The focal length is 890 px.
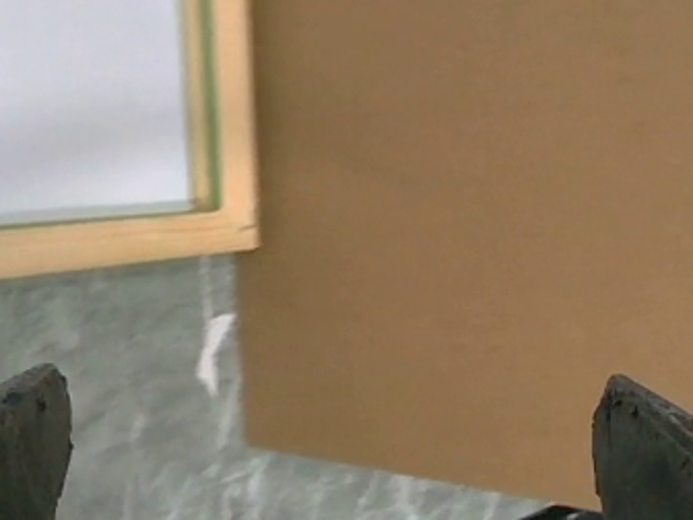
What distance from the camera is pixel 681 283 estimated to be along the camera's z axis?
0.815ft

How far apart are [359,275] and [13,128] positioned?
4.94 inches

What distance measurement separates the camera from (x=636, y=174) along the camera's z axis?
25.1 cm

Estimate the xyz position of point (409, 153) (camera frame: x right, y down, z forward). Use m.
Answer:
(0.021, -0.035, 0.297)

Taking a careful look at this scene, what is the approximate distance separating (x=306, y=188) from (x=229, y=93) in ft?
0.14

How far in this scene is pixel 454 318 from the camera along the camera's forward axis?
297 mm

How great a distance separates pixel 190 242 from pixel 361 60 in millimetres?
86

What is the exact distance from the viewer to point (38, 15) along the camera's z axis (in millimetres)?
295

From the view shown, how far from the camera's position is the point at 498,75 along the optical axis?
0.27 metres

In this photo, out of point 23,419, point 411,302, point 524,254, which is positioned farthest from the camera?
point 411,302

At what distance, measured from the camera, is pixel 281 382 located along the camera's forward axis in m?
0.34

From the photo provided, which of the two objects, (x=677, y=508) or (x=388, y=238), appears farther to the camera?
(x=388, y=238)

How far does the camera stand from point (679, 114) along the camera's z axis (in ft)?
0.79

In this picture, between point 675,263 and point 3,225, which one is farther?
point 3,225

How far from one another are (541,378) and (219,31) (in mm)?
162

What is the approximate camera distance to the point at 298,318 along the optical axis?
0.34m

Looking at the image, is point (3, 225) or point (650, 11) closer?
point (650, 11)

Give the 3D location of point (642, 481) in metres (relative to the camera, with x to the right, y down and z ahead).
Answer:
(0.041, 0.031, 0.121)

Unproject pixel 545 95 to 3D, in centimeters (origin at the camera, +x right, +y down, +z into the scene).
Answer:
(5.9, -4.9, 26.5)

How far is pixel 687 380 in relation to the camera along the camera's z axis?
0.825 feet

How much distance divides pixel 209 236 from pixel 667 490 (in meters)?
0.23

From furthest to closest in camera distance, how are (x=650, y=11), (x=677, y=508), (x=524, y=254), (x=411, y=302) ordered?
(x=411, y=302)
(x=524, y=254)
(x=650, y=11)
(x=677, y=508)

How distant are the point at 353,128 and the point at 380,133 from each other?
0.038 feet
